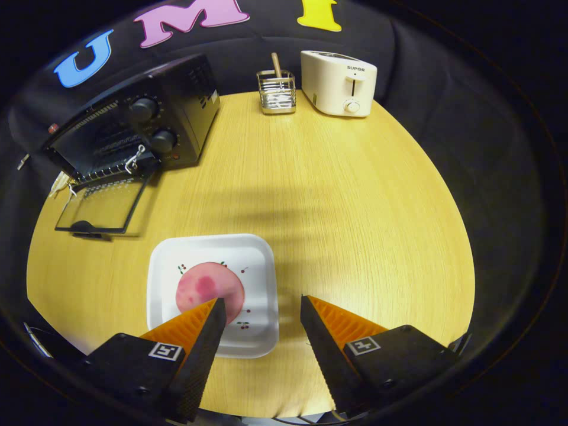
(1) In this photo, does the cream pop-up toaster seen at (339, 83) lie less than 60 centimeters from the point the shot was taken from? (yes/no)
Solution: Yes.
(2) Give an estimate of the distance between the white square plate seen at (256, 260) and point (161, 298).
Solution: 13.8 centimeters.
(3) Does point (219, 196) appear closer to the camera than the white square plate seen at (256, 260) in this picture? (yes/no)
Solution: No.
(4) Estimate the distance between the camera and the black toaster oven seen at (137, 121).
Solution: 16.8 centimeters.
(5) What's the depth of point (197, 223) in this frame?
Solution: 23.7 centimeters.
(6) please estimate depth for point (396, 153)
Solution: 29.5 centimeters.
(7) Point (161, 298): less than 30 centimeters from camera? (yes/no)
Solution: Yes.
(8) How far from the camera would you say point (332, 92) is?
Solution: 29.7 centimeters.
